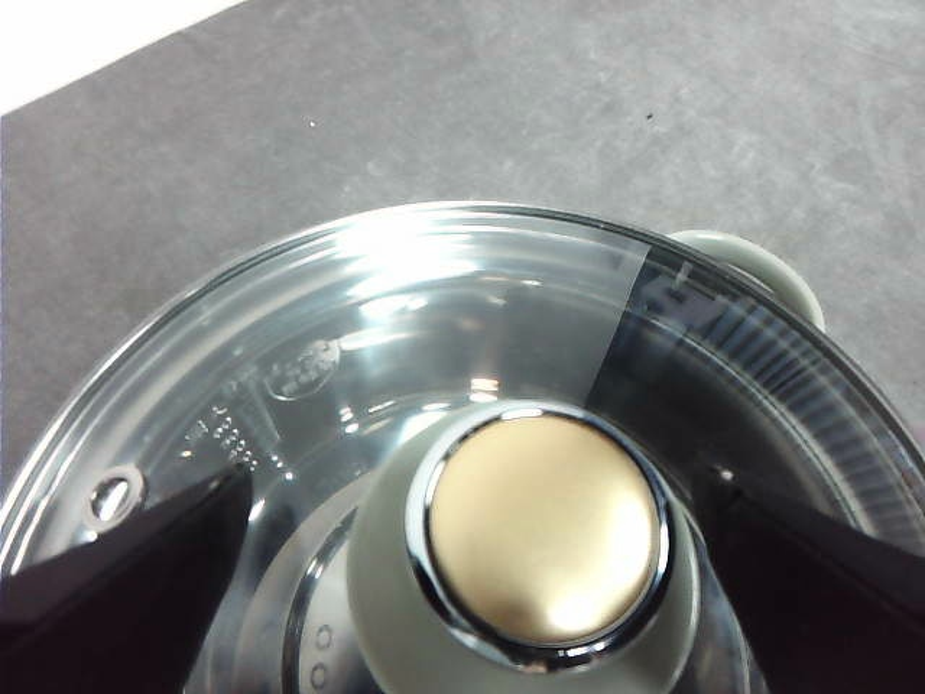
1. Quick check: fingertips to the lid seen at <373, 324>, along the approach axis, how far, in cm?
Looks like 9.0 centimeters.
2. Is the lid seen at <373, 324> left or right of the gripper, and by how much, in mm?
Looks like 33 millimeters left.
